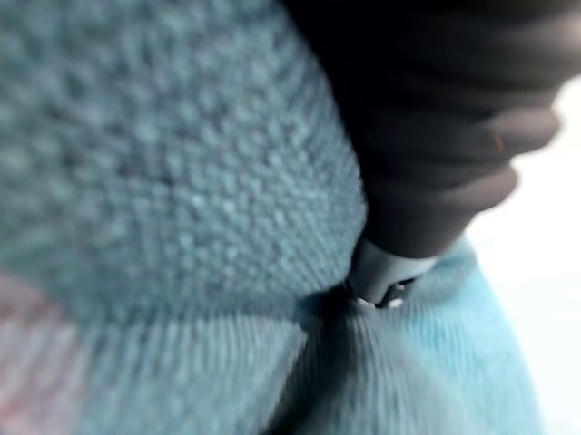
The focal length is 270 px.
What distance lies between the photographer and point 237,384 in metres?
0.056

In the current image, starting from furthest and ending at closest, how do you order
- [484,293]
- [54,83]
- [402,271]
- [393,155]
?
1. [484,293]
2. [402,271]
3. [393,155]
4. [54,83]

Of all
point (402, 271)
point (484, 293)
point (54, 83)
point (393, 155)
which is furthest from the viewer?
point (484, 293)

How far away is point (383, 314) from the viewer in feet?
0.284

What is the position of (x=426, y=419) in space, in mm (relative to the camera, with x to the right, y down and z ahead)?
(31, 47, 67)

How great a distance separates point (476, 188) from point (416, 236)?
0.059 feet

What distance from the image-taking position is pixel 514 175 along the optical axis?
6.2 cm

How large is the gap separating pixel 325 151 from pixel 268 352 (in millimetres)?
48

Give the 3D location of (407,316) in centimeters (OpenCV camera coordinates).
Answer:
(3.5, 3.0, 8.9)

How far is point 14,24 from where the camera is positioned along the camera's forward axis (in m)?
0.038

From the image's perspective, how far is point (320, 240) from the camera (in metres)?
0.074

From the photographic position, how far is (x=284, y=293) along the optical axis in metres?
0.072

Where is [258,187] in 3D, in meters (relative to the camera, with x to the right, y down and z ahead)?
(-0.009, -0.008, 0.061)

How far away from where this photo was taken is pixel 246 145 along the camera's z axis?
57mm

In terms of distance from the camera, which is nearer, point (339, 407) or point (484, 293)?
point (339, 407)

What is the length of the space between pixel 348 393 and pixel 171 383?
0.122 feet

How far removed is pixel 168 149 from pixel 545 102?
0.070 m

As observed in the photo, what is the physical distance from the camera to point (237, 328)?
61mm

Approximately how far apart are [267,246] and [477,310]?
85 mm

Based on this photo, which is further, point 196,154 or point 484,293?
point 484,293

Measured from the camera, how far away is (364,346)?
0.232ft

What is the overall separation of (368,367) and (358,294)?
0.083 feet
